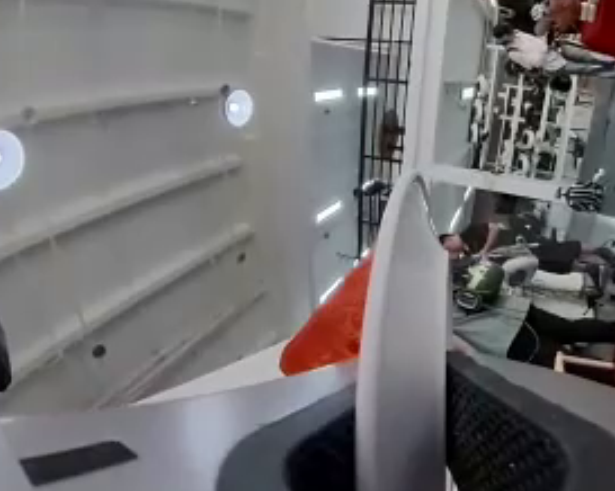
Question: Of pixel (246, 282) and pixel (145, 16), which lies nearer to the camera? Answer in JSON.
Answer: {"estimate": "pixel (145, 16)"}

Question: What's the range from the camera to pixel (120, 253), in metres? Answer in JSON.
Answer: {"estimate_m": 5.18}

Question: Checking: how far is pixel (613, 197) from my camera right now, in metres? Answer in JSON.
Answer: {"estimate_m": 2.15}

Question: Which object lies further away from the lens, pixel (458, 174) or pixel (280, 302)? Answer in JSON.
Answer: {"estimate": "pixel (280, 302)"}

Question: Please report the distance between the lens and pixel (415, 55). [metres] Answer in JSON.
Answer: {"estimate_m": 3.98}

Question: need distance pixel (246, 282) to pixel (458, 174)
[metres] Answer in JSON.
Answer: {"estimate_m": 4.63}

Question: Distance, pixel (415, 55) to pixel (613, 197), in metres? Answer in JSON.
Answer: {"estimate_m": 3.15}

